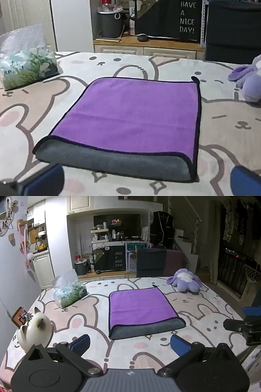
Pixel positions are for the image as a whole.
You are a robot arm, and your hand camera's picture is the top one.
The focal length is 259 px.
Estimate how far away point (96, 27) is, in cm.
245.1
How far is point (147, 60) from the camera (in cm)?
81.9
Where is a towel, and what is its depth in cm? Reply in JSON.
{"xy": [134, 115], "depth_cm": 57.0}
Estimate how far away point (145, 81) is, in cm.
69.8
